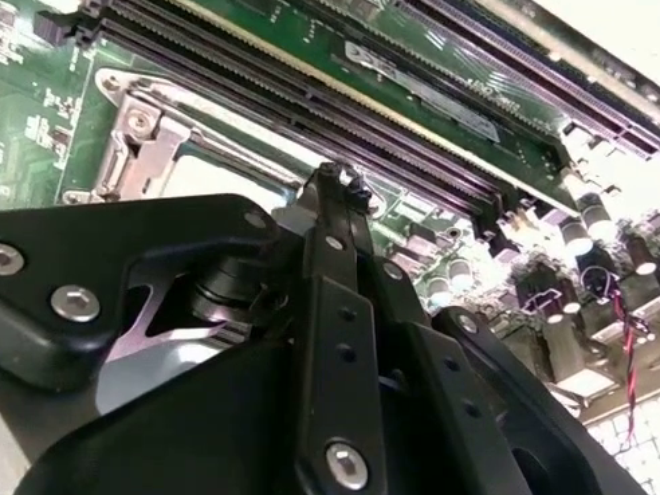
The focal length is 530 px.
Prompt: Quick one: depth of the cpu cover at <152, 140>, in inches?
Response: approximately 6.5in

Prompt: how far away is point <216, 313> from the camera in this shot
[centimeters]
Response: approximately 10.7cm

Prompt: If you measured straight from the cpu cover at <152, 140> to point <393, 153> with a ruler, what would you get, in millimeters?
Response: approximately 76mm

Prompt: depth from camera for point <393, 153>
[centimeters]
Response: approximately 16.9cm

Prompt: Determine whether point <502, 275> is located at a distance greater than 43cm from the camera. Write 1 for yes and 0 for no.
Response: 0

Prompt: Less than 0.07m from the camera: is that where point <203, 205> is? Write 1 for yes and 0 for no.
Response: 0

